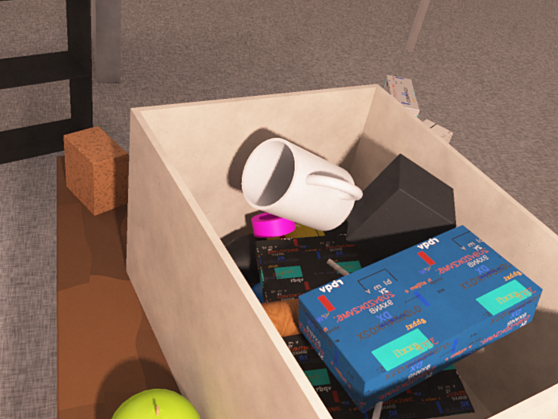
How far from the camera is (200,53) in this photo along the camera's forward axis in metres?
2.796

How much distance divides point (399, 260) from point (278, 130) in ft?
0.759

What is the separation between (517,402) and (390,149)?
0.995 ft

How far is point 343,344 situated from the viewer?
1.448 ft

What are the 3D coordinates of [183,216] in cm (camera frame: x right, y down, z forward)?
(-7.8, 0.6, 48.8)

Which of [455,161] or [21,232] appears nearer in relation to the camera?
[455,161]

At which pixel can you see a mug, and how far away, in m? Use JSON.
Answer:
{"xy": [305, 188], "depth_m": 0.564}

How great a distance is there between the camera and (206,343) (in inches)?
19.43

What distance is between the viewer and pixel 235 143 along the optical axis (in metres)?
0.648

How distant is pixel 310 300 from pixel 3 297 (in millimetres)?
1274

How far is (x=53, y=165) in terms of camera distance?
6.423 feet

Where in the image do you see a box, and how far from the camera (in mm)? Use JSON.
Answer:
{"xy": [400, 210], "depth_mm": 556}

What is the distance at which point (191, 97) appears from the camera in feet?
8.093

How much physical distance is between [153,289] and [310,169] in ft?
0.669

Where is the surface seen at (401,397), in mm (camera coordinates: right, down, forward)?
(105, 161, 508)

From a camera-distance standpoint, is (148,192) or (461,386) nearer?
(461,386)

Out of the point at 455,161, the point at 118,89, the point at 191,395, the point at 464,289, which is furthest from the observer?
the point at 118,89

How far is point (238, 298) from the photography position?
0.417 metres

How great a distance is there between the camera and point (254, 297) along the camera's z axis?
1.335ft
